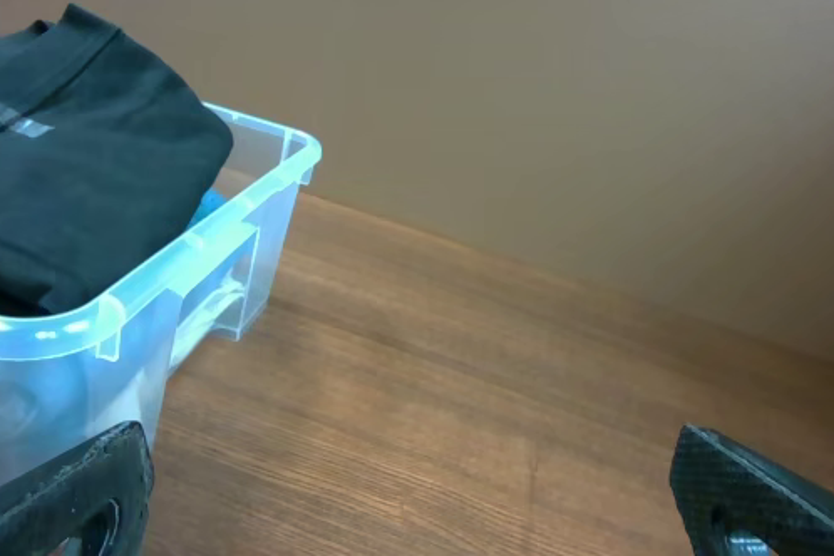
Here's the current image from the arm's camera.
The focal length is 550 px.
(1) Give the horizontal offset in the image from the fingertips to the dark garment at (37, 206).
Solution: left: 16.9 centimeters
(2) After a 10 centimeters push forward along its pointing axis, is the end effector still shy of the dark garment?
Solution: yep
